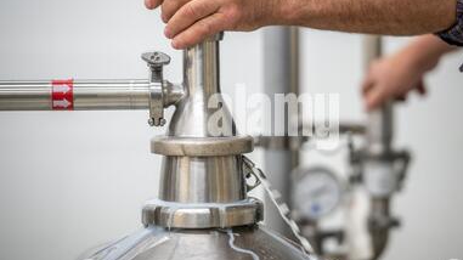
[request] Tell me the distance from the camera to the surface at x=432, y=116. I need it in feet. Leave out the unit.
[reply] 7.5
[request] Let me know the depth of the gauge dial. I need it in feet. Leave out the unit.
[reply] 5.9
[request] what depth is the surface at x=157, y=238 at
I need it in feet. Leave out the unit.
[reply] 2.5
[request] Which object has the greater depth, the surface at x=424, y=50 or the surface at x=349, y=46?
[reply] surface at x=349, y=46
